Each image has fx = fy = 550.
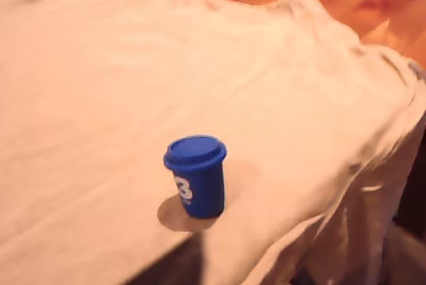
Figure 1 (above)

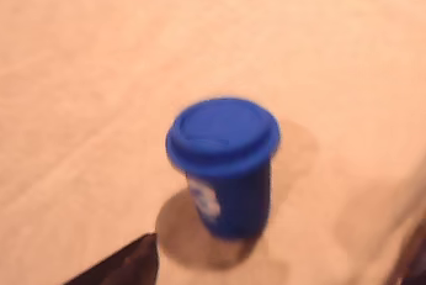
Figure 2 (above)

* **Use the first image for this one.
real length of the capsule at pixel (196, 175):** 1.9 inches
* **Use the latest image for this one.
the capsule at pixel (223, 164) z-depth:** 6.3 inches
